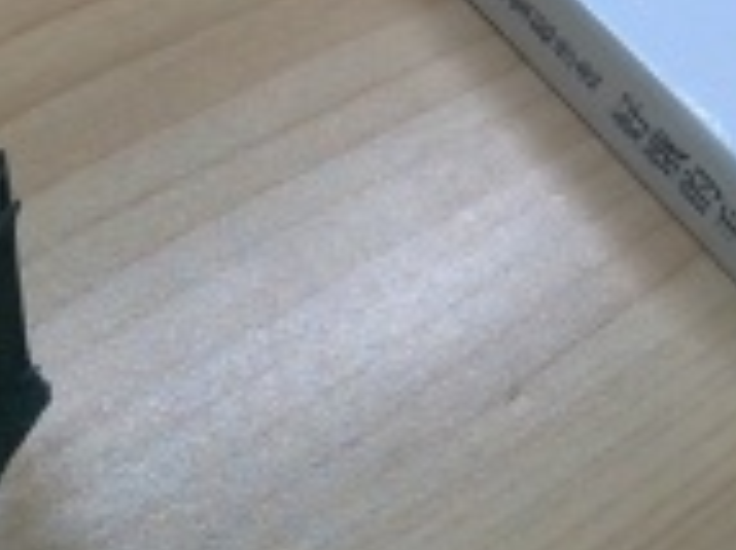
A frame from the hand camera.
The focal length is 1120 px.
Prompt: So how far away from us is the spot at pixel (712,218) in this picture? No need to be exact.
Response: about 6 inches

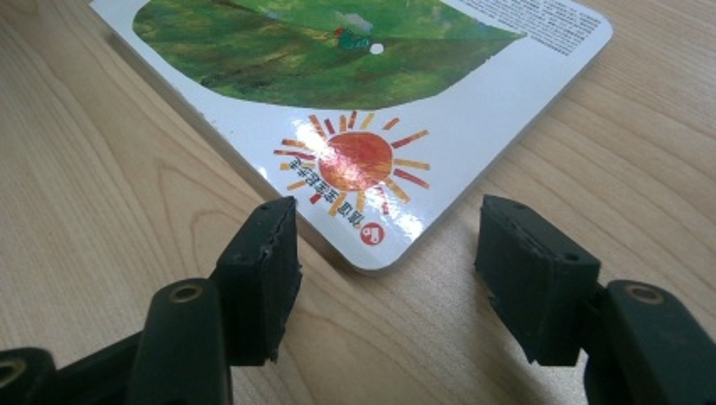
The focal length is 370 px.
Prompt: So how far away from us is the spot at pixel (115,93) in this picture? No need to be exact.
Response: about 6 inches

